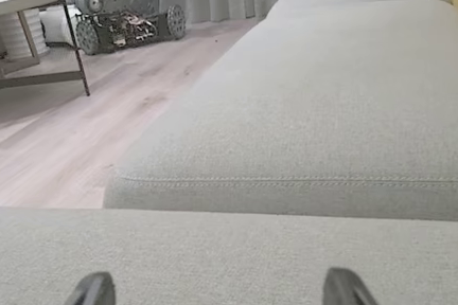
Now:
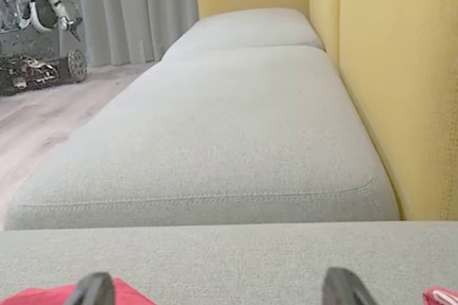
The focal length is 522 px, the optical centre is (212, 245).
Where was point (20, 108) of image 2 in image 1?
[119, 66]
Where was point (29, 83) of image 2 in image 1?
[128, 40]
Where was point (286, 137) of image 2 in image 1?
[421, 110]
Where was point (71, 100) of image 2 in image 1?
[169, 58]
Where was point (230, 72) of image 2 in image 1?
[348, 31]
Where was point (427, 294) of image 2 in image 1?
out of view
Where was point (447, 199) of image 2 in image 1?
out of view
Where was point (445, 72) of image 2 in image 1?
out of view
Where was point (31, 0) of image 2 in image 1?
out of view
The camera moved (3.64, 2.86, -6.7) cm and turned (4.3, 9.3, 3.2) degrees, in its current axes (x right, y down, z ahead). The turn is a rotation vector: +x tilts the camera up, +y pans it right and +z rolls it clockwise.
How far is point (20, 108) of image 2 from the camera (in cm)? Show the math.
Same point in image 1: (119, 66)
Lens distortion: small
Corrected for the turn = (119, 66) rotated by (-4.3, -9.3, -3.2) degrees = (22, 110)
Parallax in x = 22 − 20 = 2 px, too small to triangulate
Depth by eye ≈ 287.3 cm
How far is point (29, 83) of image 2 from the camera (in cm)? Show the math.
Same point in image 1: (128, 40)
Lens distortion: small
Corrected for the turn = (128, 40) rotated by (-4.3, -9.3, -3.2) degrees = (31, 84)
Parallax in x = 31 − 29 = 2 px, too small to triangulate
Depth by eye ≈ 330.0 cm
